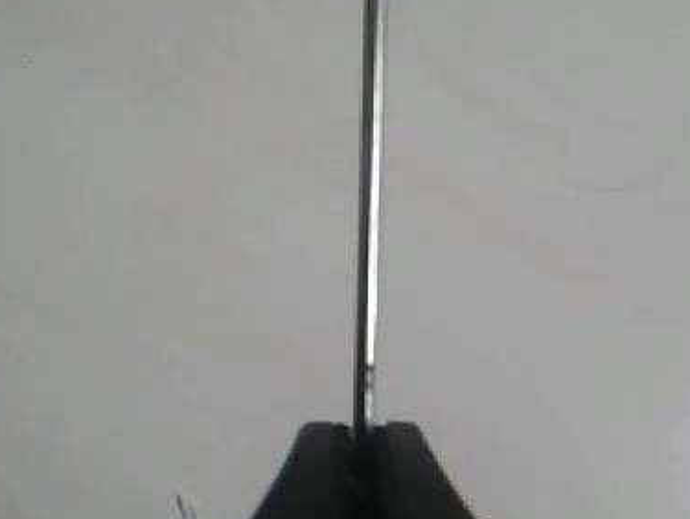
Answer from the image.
distance from camera to the spot at pixel <46, 448>? Give it in mm. Answer in JSON.
Answer:
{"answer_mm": 293}
Using depth, how far is the spot at pixel <188, 357> from the skewer at <368, 109>? Give it in mm. Answer in JSON.
Answer:
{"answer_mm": 99}
What's the distance between the spot at pixel <483, 87> and the spot at pixel <59, 157>? Give it in mm. Answer in JSON.
Answer:
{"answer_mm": 138}
Using depth, how far is the spot at pixel <433, 70> from the spot at pixel <46, 448>? Give it in mm. Answer in JSON.
Answer:
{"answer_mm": 174}
Based on this photo, what's the distance between the spot at pixel <161, 19> and the spot at pixel <201, 100>? Give it in mm. Answer in JSON.
Answer:
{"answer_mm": 28}
what is distance of the skewer at <368, 109> to the camera
Give it in mm. Answer in JSON.
Answer:
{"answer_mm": 291}
